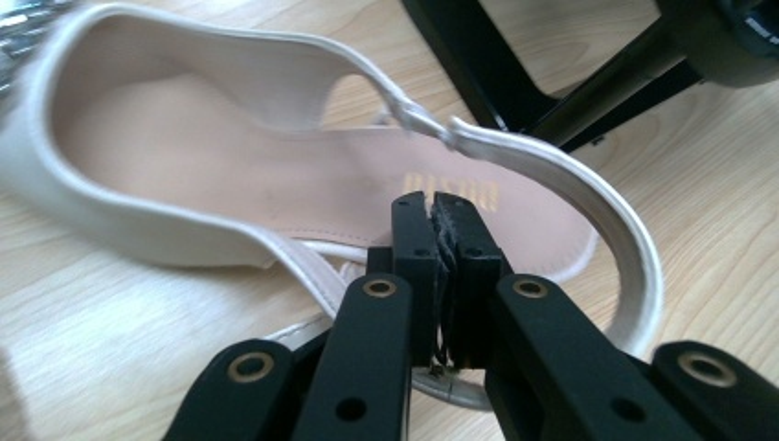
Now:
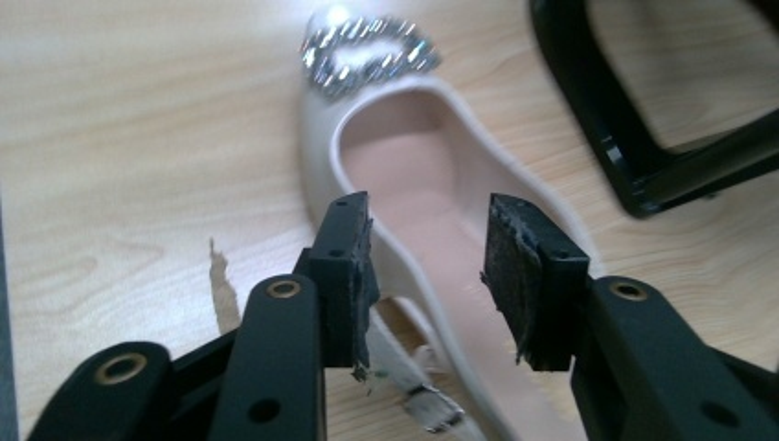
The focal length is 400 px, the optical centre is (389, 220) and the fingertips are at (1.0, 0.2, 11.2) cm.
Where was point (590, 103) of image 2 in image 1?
[459, 53]
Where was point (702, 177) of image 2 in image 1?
[579, 123]
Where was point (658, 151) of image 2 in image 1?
[543, 97]
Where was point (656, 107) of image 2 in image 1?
[533, 51]
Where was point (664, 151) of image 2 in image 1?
[547, 97]
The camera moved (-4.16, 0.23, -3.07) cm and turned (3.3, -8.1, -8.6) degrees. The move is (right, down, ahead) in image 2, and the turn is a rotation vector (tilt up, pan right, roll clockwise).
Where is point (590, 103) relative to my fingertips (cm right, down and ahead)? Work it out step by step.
Match in image 1: (459, 53)
Lens distortion: small
Corrected for the turn = (459, 53) rotated by (-3.3, 8.1, 8.6) degrees = (540, 90)
Disparity in x = 540 - 590 = -50 px
Pixels from centre = 540 - 389 = 151 px
Depth = (focal length * move right - pixels from centre * move ahead) / disparity = (400 * (-4.16) - 151 * (-3.07)) / (-50) = (-1664 - (-463.57)) / (-50) = -1200.43 / (-50) = 24.0 cm
Right of the camera ≈ 12.2 cm
Down from the camera ≈ -7.1 cm
From the fingertips = (right, down, depth) - fingertips = (12.2, -7.1, 24.0) - (1.0, 0.2, 11.2) = (11.2, -7.3, 12.8) cm
Is that point where the fingertips would close? no
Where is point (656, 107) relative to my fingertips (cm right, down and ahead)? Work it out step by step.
Match in image 1: (533, 51)
Lens distortion: small
Corrected for the turn = (533, 51) rotated by (-3.3, 8.1, 8.6) degrees = (620, 96)
Disparity in x = 620 - 656 = -36 px
Pixels from centre = 620 - 389 = 231 px
Depth = (focal length * move right - pixels from centre * move ahead) / disparity = (400 * (-4.16) - 231 * (-3.07)) / (-36) = (-1664 - (-709.17)) / (-36) = -954.83 / (-36) = 26.5 cm
Right of the camera ≈ 17.9 cm
Down from the camera ≈ -7.6 cm
From the fingertips = (right, down, depth) - fingertips = (17.9, -7.6, 26.5) - (1.0, 0.2, 11.2) = (16.9, -7.8, 15.3) cm
Is that point where the fingertips would close? no
